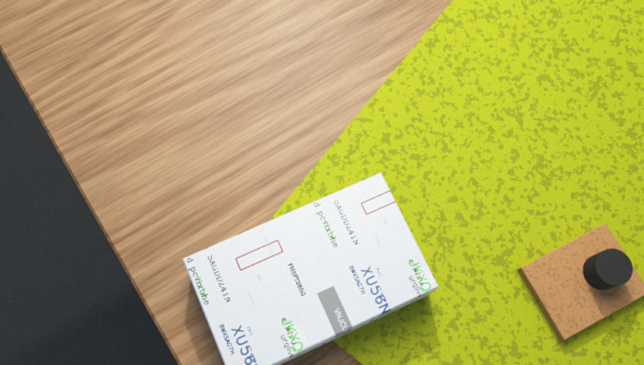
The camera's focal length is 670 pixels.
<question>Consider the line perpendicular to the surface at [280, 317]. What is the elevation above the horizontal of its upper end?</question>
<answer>Around 90°.</answer>
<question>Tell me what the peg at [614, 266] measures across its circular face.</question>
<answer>Around 2 cm.</answer>
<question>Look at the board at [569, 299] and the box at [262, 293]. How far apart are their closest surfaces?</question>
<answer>Around 6 cm.</answer>
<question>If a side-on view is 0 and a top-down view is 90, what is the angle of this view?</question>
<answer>Around 73°.</answer>
